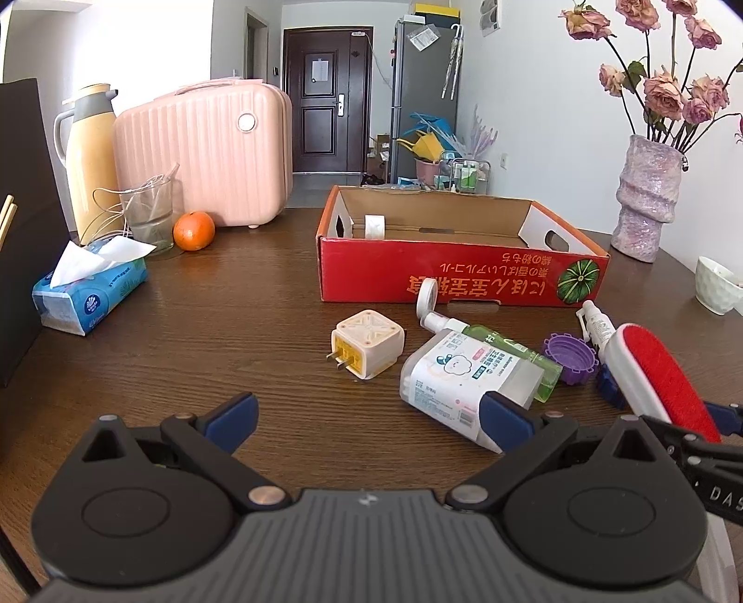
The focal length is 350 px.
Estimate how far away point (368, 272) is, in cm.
33.8
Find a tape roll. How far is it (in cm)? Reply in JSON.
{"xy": [374, 225], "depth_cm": 45.4}
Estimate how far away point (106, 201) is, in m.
0.48
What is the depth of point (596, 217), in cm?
96.8
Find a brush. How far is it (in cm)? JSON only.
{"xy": [660, 371], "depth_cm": 16.3}
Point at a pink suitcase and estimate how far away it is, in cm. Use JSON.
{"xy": [205, 153], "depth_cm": 45.2}
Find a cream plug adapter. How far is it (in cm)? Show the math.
Location: (366, 342)
Endpoints: (340, 322), (394, 363)
Size in the image = √((394 − 340)² + (363 − 322)²) = 68 px
Actual size ≈ 5.4 cm
Distance = focal length × actual size / size in the image = 350 × 5.4 / 68 = 27.8 cm
